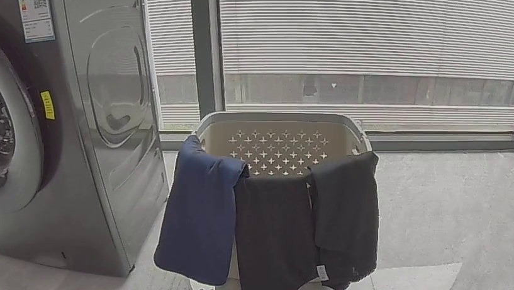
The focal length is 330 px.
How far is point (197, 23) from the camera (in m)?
1.091
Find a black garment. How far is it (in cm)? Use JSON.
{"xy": [307, 222], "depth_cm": 62.1}
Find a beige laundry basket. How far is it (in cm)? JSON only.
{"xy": [280, 143], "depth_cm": 85.8}
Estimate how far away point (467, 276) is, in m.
0.725
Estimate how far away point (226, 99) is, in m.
1.383
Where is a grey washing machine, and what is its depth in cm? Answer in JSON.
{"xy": [16, 90], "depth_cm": 49.5}
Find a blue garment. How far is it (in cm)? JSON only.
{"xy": [202, 211], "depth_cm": 62.0}
